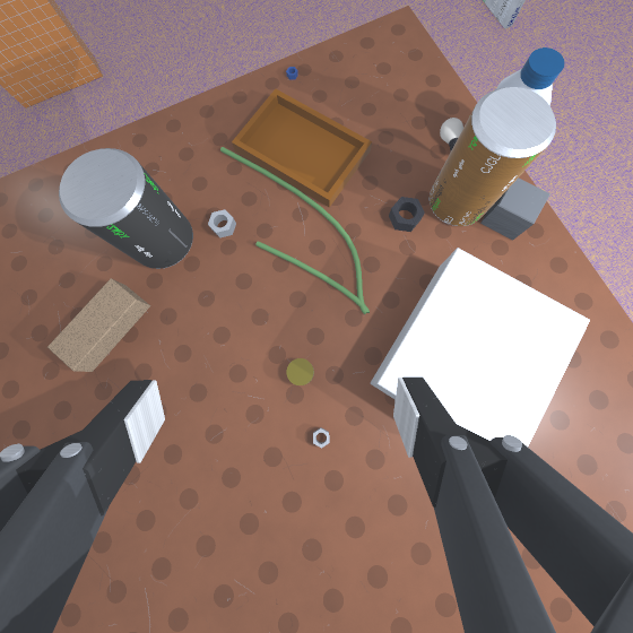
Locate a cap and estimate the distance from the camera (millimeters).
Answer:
[300,372], 331 millimeters

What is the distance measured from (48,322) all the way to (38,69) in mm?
1342

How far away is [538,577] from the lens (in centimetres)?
29.8

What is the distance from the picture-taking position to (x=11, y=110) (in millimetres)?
1225

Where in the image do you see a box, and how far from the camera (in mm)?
(485, 348), 291 mm

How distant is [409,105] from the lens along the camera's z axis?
1.330ft

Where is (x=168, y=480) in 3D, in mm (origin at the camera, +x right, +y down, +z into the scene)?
(-148, 165, 326)

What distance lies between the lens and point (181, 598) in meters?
0.305

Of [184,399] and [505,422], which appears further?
[184,399]

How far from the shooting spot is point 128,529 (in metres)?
0.318

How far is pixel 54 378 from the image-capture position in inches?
13.82

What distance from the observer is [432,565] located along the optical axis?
303 mm

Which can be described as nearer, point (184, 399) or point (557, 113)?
point (184, 399)

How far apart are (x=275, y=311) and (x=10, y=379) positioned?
0.972 feet

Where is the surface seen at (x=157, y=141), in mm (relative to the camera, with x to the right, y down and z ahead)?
(-200, -219, 407)

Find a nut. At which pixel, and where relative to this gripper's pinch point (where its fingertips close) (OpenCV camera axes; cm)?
[320, 443], offset (1.8, 9.5, 19.8)

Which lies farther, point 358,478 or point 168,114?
point 168,114

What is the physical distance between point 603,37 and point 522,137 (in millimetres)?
1582

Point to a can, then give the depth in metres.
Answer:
(126, 208), 0.268 metres

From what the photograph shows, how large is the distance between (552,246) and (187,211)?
0.421 m

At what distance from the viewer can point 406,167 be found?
0.388 m
